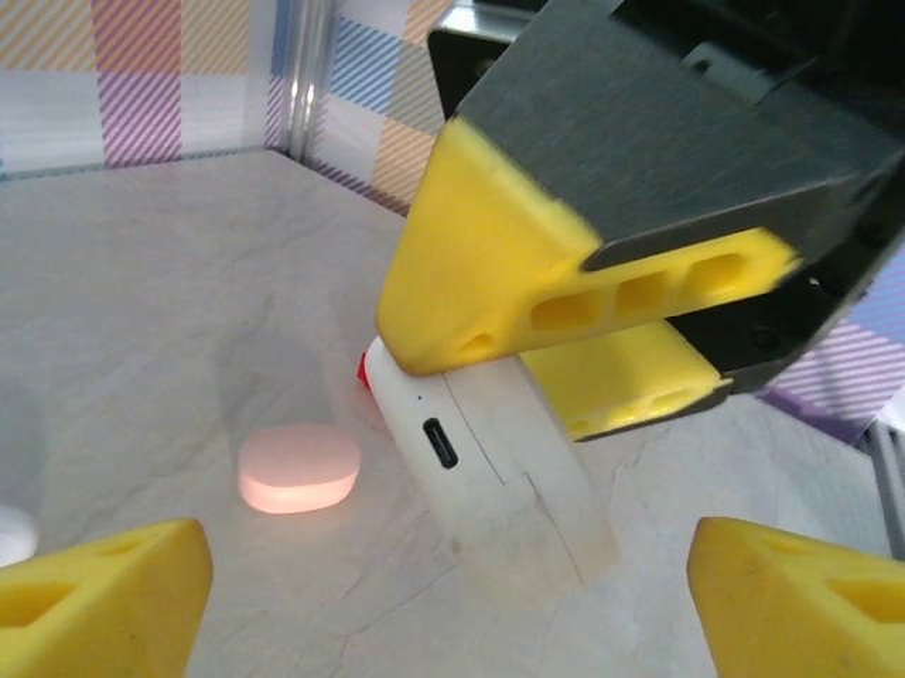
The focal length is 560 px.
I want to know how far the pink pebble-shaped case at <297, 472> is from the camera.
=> around 26.1 cm
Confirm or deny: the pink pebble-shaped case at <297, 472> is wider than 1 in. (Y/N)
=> Y
